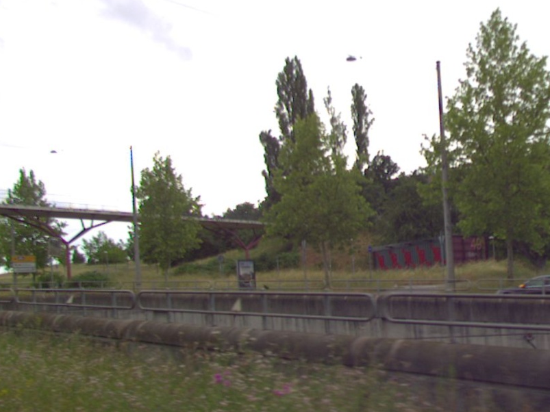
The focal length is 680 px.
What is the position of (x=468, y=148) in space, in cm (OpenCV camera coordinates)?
(917, -271, 3175)

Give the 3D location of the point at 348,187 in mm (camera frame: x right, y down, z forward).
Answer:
(4671, -1146, 42994)

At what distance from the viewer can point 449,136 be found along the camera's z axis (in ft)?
114

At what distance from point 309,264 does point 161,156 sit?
23023 mm

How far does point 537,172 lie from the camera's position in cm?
3178

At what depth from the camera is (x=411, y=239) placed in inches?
2677

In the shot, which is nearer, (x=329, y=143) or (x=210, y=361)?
(x=210, y=361)

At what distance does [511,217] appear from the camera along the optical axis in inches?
1262

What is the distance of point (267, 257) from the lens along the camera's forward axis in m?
79.7

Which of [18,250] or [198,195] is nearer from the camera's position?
[198,195]

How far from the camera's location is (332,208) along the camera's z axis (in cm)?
4360

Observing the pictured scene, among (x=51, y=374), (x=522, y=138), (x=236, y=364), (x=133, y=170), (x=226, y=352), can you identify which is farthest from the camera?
(x=133, y=170)

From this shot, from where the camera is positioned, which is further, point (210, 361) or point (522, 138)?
point (522, 138)

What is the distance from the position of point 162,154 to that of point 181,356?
53.6 meters

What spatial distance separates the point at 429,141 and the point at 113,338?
88.6 feet

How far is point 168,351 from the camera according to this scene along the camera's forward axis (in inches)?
345

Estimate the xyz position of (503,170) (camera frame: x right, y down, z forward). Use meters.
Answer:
(11.37, -1.78, 32.98)

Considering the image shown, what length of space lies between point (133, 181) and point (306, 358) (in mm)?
52511

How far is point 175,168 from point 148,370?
171ft

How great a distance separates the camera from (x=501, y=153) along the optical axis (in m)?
31.4

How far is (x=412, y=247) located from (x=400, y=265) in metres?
2.05

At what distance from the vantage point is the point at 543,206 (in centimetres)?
3305

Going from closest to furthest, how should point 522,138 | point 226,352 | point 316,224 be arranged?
point 226,352 < point 522,138 < point 316,224
